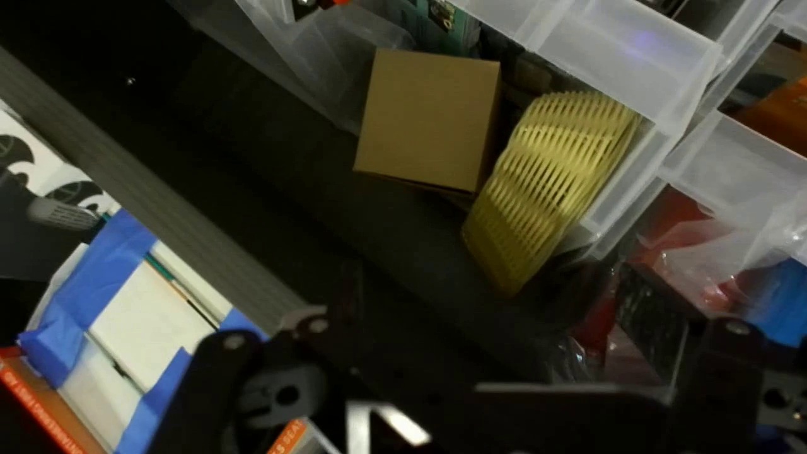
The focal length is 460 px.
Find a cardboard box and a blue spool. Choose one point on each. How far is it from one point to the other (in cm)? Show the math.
Cardboard box: pixel (428, 119), depth: about 36.1 cm
Blue spool: pixel (784, 302), depth: about 29.0 cm
Offset in the image plane: about 25.6 cm
Depth offset = 36.1 - 29.0 = 7.1 cm
Distance = sqrt(offset in the image plane^2 + depth offset^2) = sqrt(25.6^2 + 7.1^2) = 26.6 cm
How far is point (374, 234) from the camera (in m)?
0.583
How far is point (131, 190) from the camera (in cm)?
25.3
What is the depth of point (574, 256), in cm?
32.6
